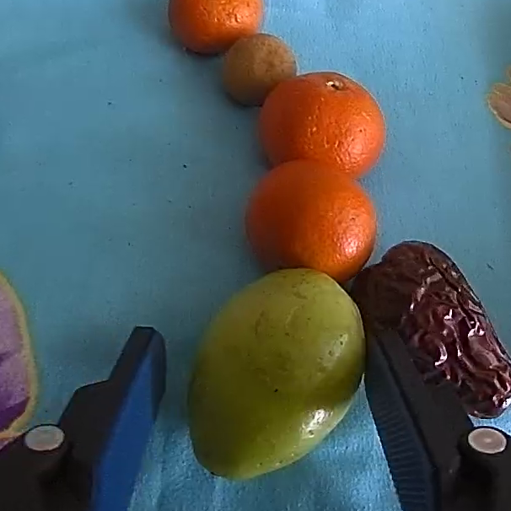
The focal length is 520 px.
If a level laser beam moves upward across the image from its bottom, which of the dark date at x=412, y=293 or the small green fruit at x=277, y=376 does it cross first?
The small green fruit.
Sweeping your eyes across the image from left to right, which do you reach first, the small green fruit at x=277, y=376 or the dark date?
The small green fruit.
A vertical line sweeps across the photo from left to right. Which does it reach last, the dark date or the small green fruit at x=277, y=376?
The dark date.
